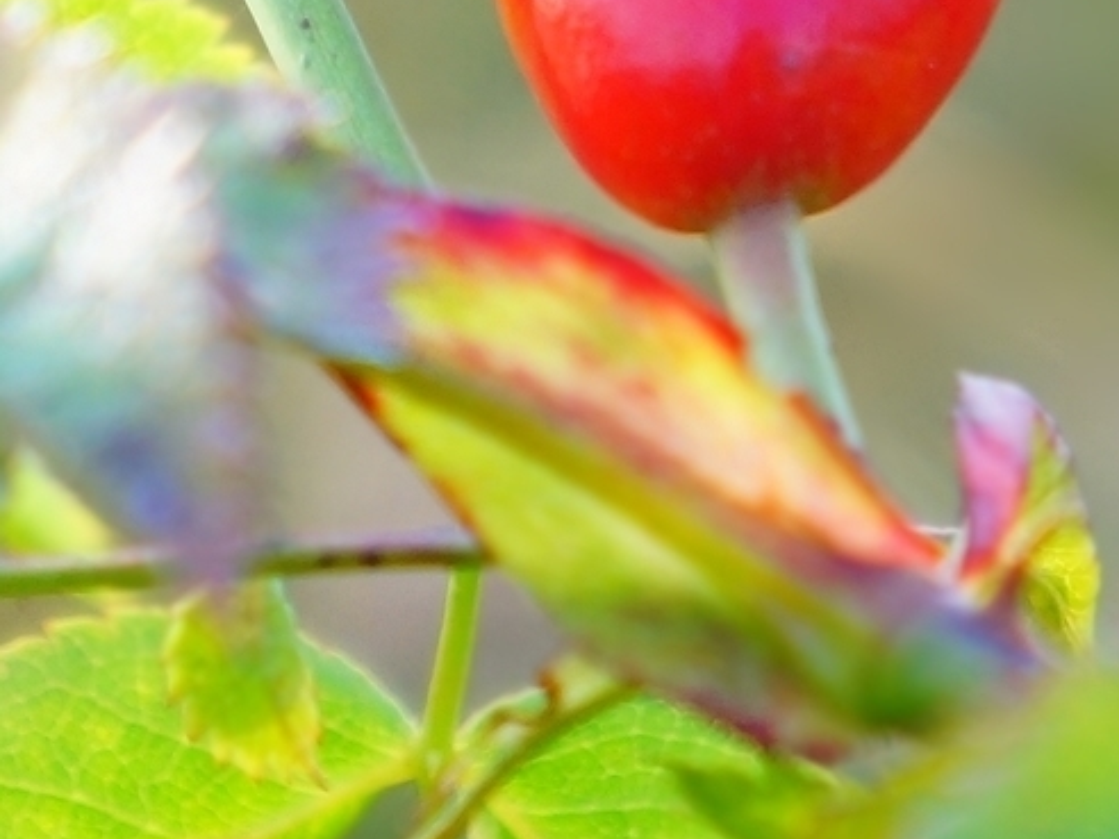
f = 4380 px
Looking at this photo, is the fruit stem at 783,308 or the leaf with red tinge at 617,458 farther from where the picture was taken? fruit stem
does the camera sit more than 20 cm from the spot at pixel 576,776 no
How far is the spot at pixel 114,253 from me, looking through this camera? Use centimeters. 9.6
Work out how far the spot at pixel 681,610 is from the camera's viewpoint. Use centimeters. 9.3
Q: distance between the fruit stem at 783,308 and the leaf with red tinge at 617,458? Use centimeters. 2.4
Length of the straight line joining the spot at pixel 1088,815 and the spot at pixel 576,776? Use centimeters. 5.8
Is the gap between the camera and the spot at pixel 1088,815 smaller than 16 cm? yes
